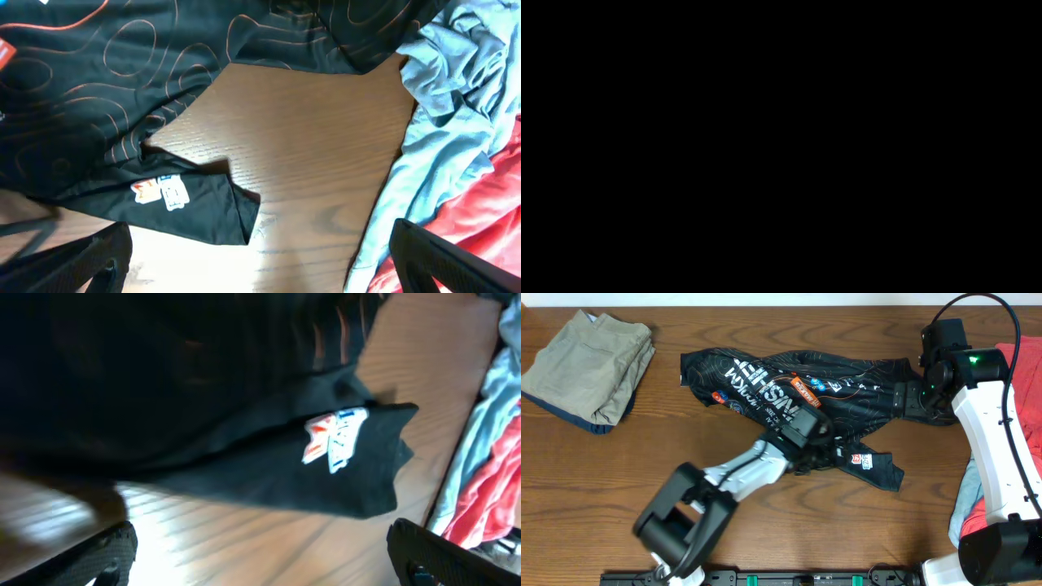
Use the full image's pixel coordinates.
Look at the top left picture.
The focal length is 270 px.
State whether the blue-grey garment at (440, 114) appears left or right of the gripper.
right
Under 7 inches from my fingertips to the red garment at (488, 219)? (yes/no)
No.
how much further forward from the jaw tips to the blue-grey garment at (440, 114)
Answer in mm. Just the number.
183
